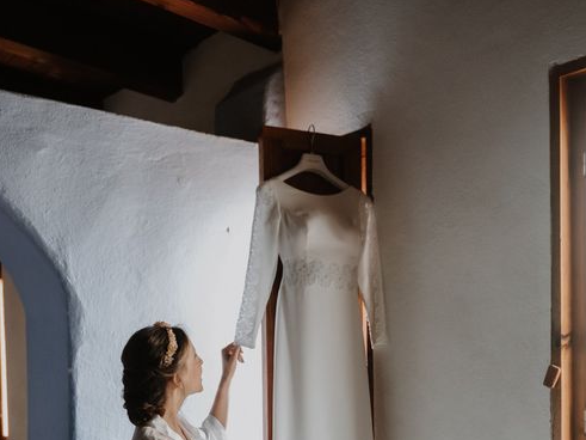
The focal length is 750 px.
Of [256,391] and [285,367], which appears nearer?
[285,367]

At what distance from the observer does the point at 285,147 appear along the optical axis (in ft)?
9.48

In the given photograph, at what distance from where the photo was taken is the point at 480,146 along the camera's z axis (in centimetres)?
266

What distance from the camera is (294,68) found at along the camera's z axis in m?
3.60

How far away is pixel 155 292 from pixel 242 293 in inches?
13.7

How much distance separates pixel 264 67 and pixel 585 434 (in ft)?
7.69

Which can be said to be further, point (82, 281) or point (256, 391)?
point (256, 391)

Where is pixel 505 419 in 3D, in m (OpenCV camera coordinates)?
(0.72, 0.67, 2.55)

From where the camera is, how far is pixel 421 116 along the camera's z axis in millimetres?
2892

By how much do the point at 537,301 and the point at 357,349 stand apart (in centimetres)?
71

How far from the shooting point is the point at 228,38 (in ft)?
13.6

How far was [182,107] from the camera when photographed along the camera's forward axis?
180 inches

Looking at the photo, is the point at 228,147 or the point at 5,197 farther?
the point at 228,147

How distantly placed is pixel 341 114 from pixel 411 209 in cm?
61

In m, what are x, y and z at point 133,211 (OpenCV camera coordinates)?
(-0.62, -0.03, 2.90)

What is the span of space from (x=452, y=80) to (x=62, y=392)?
72.3 inches

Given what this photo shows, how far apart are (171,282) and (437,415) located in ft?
3.76

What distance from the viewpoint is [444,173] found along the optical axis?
110 inches

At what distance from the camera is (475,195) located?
8.78 ft

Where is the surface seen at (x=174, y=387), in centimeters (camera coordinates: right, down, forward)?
(-34, 49, 218)

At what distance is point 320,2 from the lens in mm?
3450
